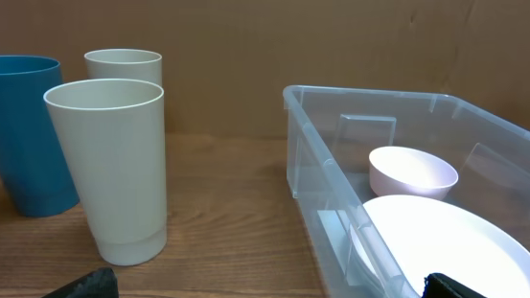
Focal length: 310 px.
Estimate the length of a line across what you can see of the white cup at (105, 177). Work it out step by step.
True span ≈ 17.6 cm
Opposite edges: (103, 80), (108, 262)
Apparent span = √((108 - 103)² + (262 - 80)²) = 182 px
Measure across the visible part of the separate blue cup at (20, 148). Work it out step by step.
True span ≈ 17.7 cm
Opposite edges: (8, 55), (30, 216)
Apparent span = √((30 - 8)² + (216 - 55)²) = 162 px
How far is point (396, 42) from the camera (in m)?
0.54
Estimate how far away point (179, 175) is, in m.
0.47
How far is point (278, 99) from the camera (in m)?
0.58
